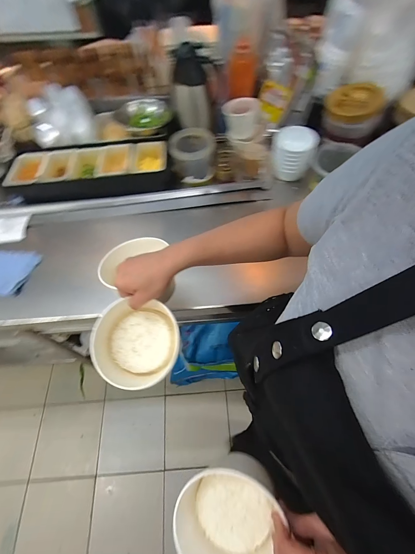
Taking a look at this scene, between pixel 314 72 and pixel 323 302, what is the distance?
772 millimetres

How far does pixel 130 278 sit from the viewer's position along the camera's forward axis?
383 mm

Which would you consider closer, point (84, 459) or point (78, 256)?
point (78, 256)

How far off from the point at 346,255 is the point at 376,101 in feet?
2.325

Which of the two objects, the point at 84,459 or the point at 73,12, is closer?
the point at 73,12

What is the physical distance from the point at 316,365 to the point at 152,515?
1.290m

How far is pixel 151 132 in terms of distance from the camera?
76.1cm

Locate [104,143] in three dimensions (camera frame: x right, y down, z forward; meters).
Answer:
(-0.302, -0.392, 0.777)

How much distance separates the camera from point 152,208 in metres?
0.768

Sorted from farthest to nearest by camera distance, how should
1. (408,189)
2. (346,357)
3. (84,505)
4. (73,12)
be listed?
(84,505)
(73,12)
(346,357)
(408,189)

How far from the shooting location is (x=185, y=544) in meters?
0.342

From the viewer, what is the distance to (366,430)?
0.184m

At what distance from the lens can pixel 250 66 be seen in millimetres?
733

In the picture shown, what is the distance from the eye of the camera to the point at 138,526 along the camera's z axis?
106.1 centimetres

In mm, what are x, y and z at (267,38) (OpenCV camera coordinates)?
(159, -632, 699)

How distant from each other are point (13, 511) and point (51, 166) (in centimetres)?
138.6

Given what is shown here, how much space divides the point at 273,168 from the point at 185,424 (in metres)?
1.126

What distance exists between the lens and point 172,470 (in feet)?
3.713

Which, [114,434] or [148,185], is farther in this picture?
[114,434]

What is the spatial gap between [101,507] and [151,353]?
110.5 cm

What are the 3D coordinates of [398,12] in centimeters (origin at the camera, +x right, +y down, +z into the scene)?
(45.4, -62.7, 62.6)

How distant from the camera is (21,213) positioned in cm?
77.6

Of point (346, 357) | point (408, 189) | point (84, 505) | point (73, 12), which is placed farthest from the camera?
point (84, 505)
